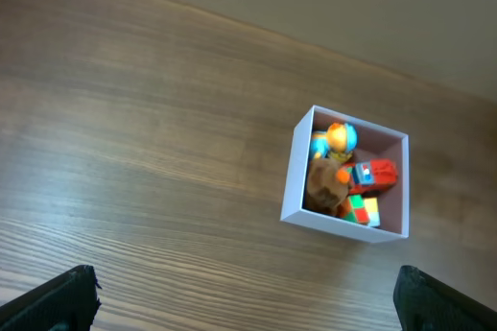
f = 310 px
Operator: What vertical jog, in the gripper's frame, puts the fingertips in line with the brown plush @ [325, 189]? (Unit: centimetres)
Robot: 16.2 down
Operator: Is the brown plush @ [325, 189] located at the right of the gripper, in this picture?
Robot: Yes
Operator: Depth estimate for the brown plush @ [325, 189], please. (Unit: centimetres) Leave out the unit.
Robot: 47.4
